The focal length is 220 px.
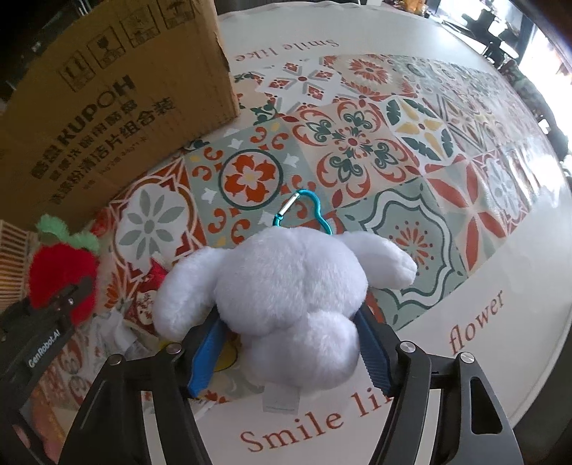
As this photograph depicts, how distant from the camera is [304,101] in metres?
0.178

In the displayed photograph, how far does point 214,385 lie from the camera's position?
0.132 meters

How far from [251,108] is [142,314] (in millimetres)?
196

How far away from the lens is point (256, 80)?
186mm

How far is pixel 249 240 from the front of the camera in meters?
0.107

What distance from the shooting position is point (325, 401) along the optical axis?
0.130m

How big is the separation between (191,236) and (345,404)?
170mm

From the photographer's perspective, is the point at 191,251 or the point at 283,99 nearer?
the point at 191,251

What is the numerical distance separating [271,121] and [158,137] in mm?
98

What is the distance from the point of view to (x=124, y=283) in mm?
145

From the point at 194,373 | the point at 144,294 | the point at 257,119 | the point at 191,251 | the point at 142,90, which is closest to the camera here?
the point at 194,373

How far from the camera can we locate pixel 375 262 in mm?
114

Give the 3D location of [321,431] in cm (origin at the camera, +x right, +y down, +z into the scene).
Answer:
(2.5, 14.3, 12.4)

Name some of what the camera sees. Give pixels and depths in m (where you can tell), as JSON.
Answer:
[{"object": "table", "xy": [500, 346]}, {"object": "white toy", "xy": [286, 304], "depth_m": 0.089}, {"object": "blue clip", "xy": [304, 211], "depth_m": 0.156}]

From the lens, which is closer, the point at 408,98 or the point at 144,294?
the point at 144,294

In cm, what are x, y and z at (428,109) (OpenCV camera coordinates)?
(16.1, -15.9, 18.2)

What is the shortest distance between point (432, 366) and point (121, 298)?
0.213 metres

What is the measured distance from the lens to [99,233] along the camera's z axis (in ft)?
0.502
